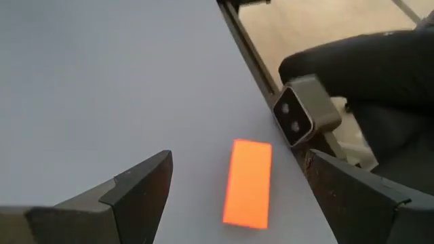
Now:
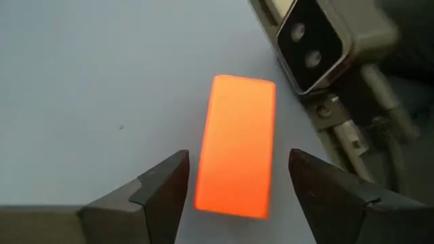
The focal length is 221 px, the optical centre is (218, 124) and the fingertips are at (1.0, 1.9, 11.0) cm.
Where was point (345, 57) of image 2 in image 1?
[312, 129]
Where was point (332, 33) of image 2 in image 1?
[304, 114]
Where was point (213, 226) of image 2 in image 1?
[231, 235]
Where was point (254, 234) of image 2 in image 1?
[258, 240]
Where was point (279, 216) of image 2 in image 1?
[274, 228]
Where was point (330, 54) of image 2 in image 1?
[304, 127]
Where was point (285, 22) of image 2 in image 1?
[277, 100]
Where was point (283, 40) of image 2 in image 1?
[277, 111]
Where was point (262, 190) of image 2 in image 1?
[264, 209]
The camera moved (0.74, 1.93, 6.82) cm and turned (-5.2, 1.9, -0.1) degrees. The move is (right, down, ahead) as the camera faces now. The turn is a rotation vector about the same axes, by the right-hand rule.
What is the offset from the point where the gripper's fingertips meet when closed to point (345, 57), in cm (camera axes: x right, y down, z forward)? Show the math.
In image 1: (312, 129)
Lens distortion: small
Without the rotation = (312, 129) rotated by (5.2, -1.9, 0.1) degrees = (304, 109)
Disparity in y = 109 − 57 = 52 px
Pixels from centre = 109 − 124 = -15 px
Depth = (focal length × move down − pixels from centre × move ahead) / disparity = (221 × 1.93 − (-15) × 6.82) / 52 = (426.53 − (-102.3)) / 52 = 528.83 / 52 = 10.2 cm
Right of the camera = (x − centre x) × depth / focal length = (345 − 218) × 10.2 / 221 = 5.9 cm
Down from the camera = (y − centre y) × depth / focal length = (57 − 124) × 10.2 / 221 = -3.1 cm
From the fingertips = (right, down, depth) − fingertips = (5.9, -3.1, 10.2) − (1.0, 1.9, 11.0) = (4.9, -5.0, -0.8) cm
If I closed now, would that point be between the fingertips? no
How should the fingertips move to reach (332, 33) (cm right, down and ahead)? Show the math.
In image 1: (304, 114)
Lens distortion: small
Without the rotation = (304, 114) rotated by (5.2, -1.9, 0.1) degrees = (296, 94)
Disparity in y = 94 − 33 = 61 px
Pixels from centre = 94 − 124 = -30 px
Depth = (focal length × move down − pixels from centre × move ahead) / disparity = (221 × 1.93 − (-30) × 6.82) / 61 = (426.53 − (-204.6)) / 61 = 631.13 / 61 = 10.3 cm
Right of the camera = (x − centre x) × depth / focal length = (332 − 218) × 10.3 / 221 = 5.3 cm
Down from the camera = (y − centre y) × depth / focal length = (33 − 124) × 10.3 / 221 = -4.2 cm
From the fingertips = (right, down, depth) − fingertips = (5.3, -4.2, 10.3) − (1.0, 1.9, 11.0) = (4.3, -6.1, -0.7) cm
If I closed now, would that point be between the fingertips? no
